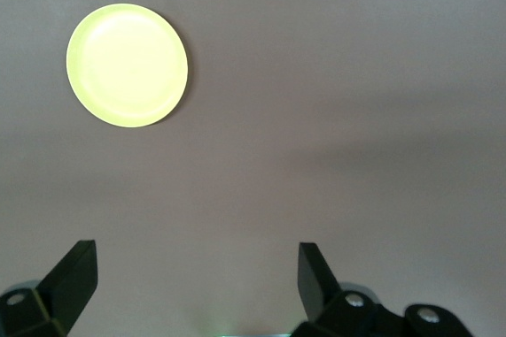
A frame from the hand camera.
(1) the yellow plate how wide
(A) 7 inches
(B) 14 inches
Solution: (A) 7 inches
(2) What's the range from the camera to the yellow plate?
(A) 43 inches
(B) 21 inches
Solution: (B) 21 inches
